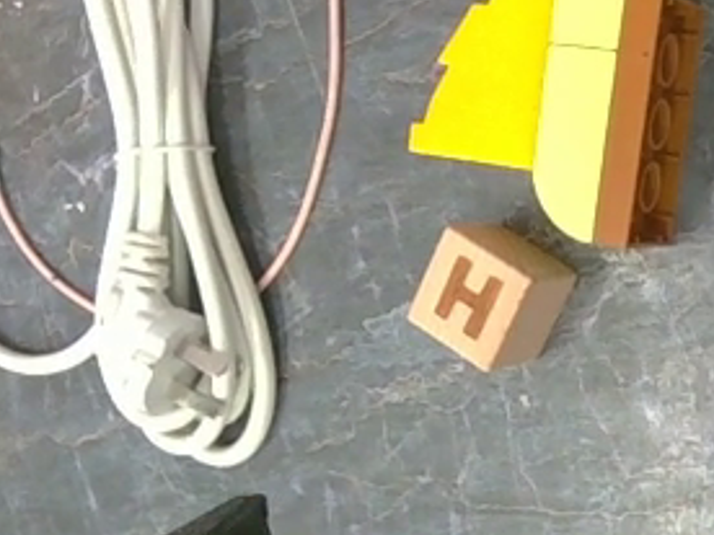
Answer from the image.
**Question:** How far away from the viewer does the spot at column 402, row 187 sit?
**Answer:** 35.0 cm from the camera.

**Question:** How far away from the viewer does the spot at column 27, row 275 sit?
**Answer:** 44.9 cm from the camera.

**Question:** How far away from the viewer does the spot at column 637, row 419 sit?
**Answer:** 30.7 cm from the camera.

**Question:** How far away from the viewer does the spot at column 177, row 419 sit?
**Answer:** 37.9 cm from the camera.

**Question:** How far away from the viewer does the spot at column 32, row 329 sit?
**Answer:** 45.0 cm from the camera.

